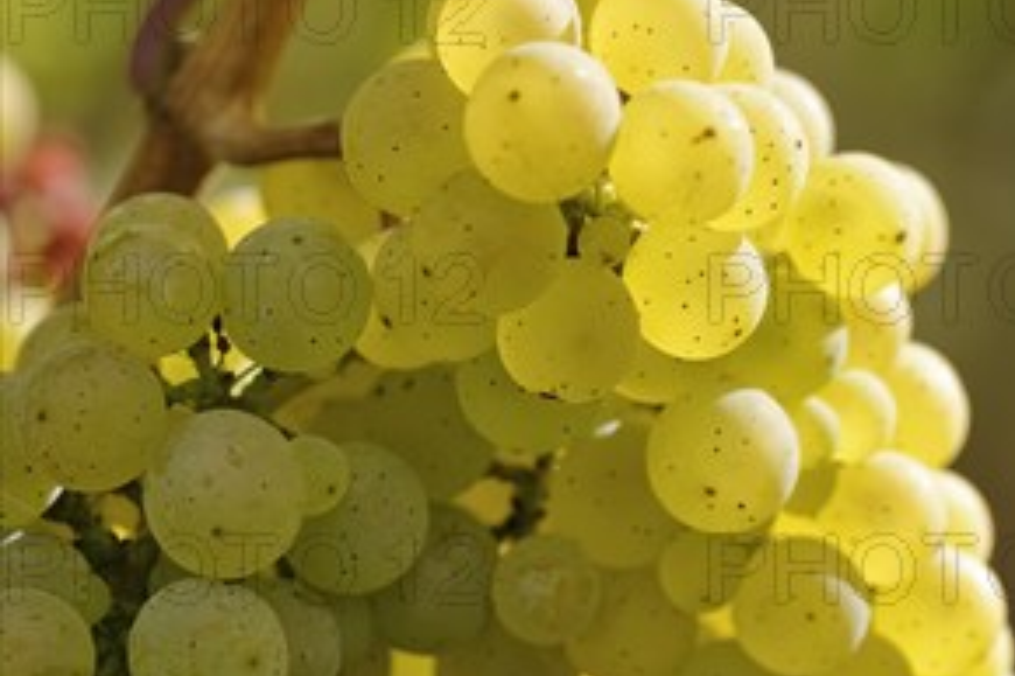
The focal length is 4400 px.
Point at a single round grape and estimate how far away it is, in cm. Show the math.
Location: (544, 120)
Opposite edges: (502, 190), (582, 54)
Size in the image = sqrt((582 - 502)^2 + (190 - 54)^2) = 158 px
Real size: about 1.4 cm
Distance from the camera = focal length * real size / size in the image = 4400 * 1.4 / 158 = 39.0 cm
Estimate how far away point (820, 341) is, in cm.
40.5
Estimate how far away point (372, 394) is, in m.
0.41
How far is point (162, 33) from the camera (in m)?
0.46
